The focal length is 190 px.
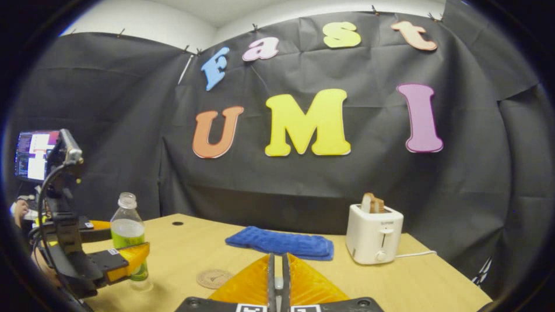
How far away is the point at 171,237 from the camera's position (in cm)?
59.2

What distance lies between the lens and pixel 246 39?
3.626 feet

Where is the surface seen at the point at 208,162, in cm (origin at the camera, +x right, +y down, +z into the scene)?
(-36.9, 3.2, 96.6)

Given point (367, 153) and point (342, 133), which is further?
point (342, 133)

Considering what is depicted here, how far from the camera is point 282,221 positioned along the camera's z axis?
753mm

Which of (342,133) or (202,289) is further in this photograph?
(342,133)

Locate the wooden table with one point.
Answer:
[431, 290]

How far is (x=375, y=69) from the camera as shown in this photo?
0.676 m

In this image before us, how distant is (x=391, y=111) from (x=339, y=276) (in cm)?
66.2

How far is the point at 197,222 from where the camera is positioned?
0.839 m

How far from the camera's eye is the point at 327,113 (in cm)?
74.6

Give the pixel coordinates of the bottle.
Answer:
(129, 233)

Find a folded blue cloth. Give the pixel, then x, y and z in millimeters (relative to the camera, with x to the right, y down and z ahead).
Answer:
(280, 243), at (8, 335, 573)

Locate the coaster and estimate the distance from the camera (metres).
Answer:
(214, 277), 0.347 metres

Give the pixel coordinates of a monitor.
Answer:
(38, 155)

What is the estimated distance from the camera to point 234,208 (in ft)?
2.808

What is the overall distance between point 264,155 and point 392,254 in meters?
0.666

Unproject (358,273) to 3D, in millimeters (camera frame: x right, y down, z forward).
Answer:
(211, 341, 363)

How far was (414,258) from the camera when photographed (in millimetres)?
368

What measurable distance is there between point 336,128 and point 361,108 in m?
0.142

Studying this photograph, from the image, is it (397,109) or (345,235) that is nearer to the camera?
(397,109)

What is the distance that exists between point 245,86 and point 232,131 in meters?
0.309

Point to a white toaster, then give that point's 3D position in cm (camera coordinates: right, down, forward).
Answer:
[373, 234], at (24.6, 22.4, 39.5)
